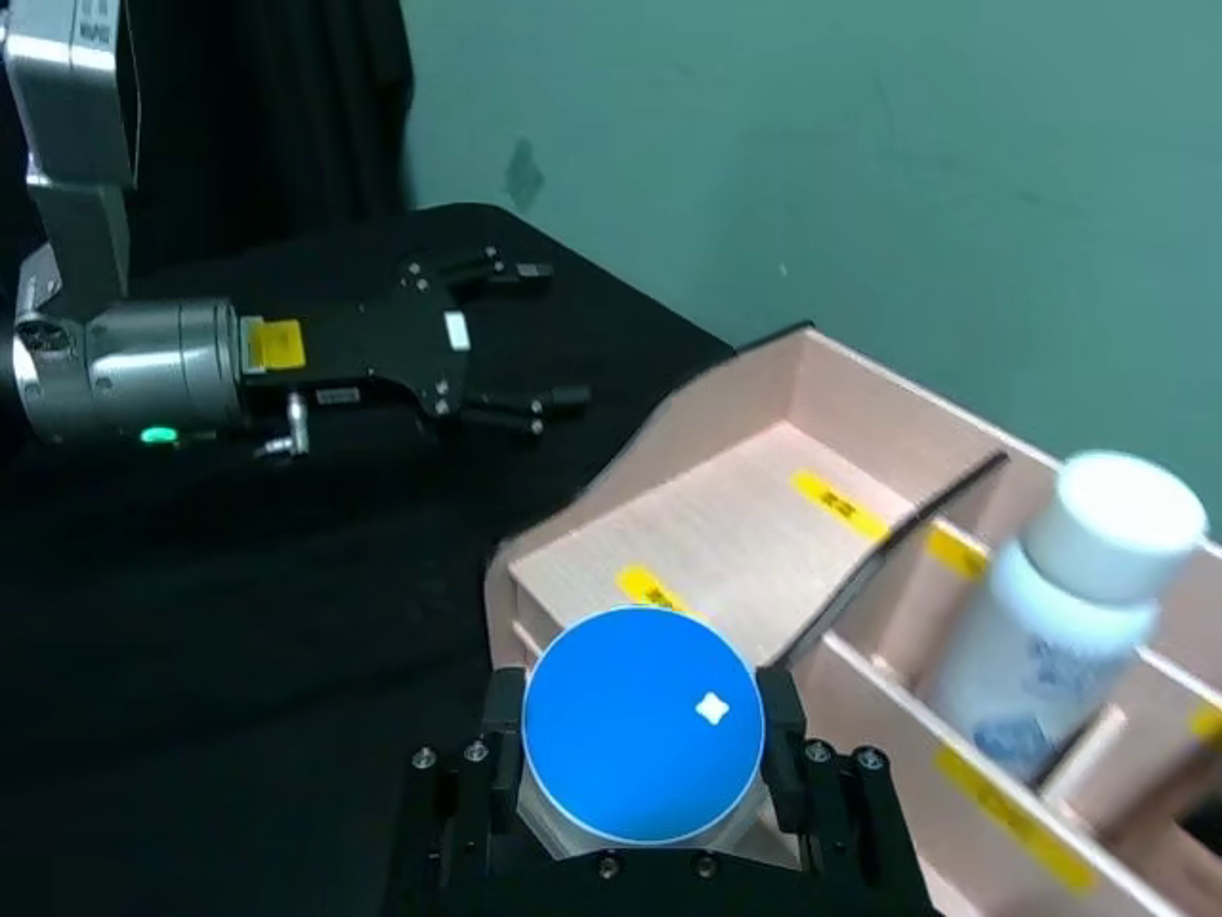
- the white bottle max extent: 100 millimetres
